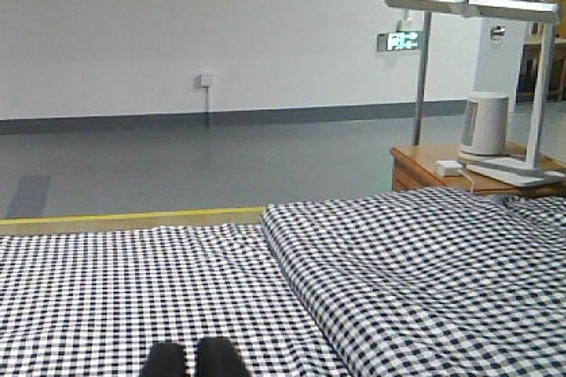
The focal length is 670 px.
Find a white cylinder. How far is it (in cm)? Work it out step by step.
Position in the image: (485, 122)
Endpoints: (481, 156), (489, 92)
Span in pixels = √((489 - 481)² + (156 - 92)²) = 64 px
True span ≈ 18.2 cm
Distance = focal length × true span / span in pixels = 670 × 18.2 / 64 = 190.5 cm
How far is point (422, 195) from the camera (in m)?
1.424
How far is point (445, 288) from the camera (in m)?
1.043
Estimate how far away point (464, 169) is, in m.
1.829
